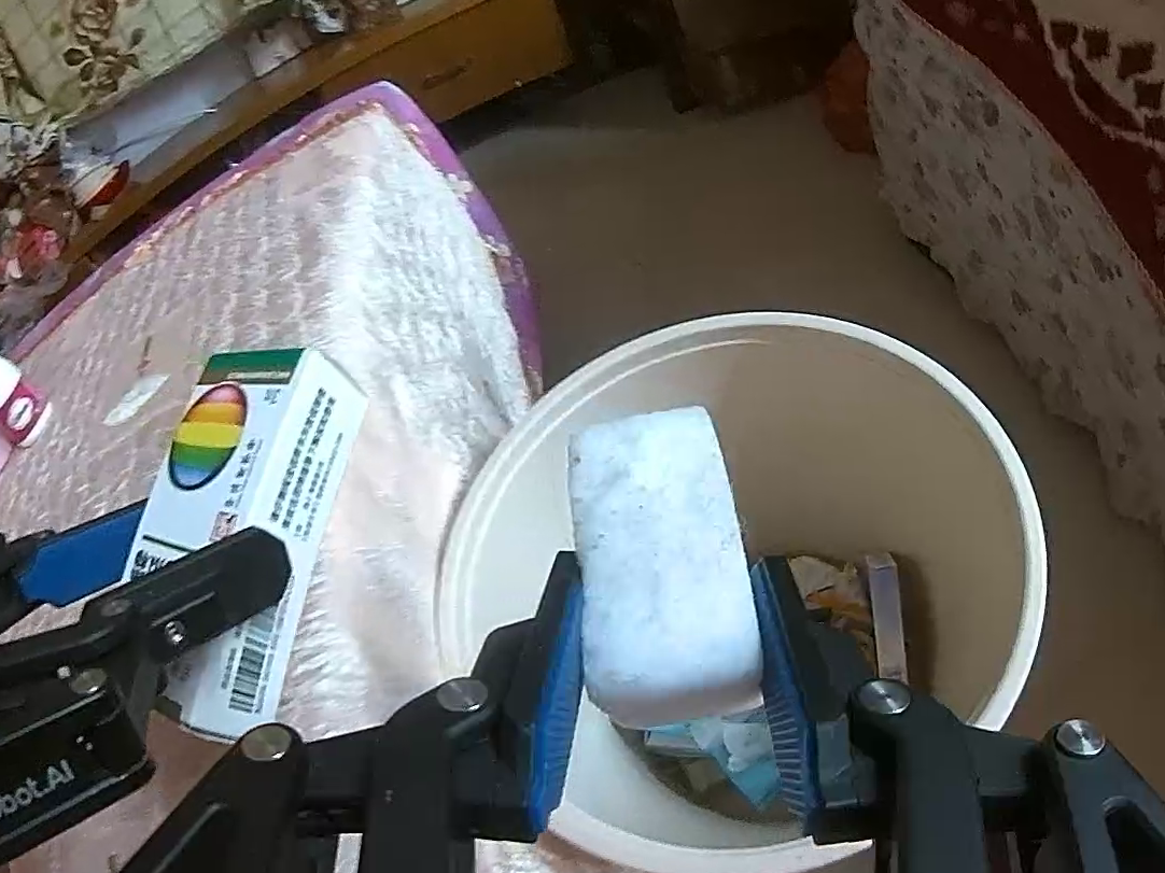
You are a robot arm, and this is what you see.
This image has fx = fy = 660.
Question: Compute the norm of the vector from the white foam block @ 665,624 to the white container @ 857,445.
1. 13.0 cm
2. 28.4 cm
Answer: 2

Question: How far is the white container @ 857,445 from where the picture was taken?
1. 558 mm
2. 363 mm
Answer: 2

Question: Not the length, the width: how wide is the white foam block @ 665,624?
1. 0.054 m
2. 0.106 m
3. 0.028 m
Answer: 3

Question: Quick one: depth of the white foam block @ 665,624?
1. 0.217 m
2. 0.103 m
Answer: 2

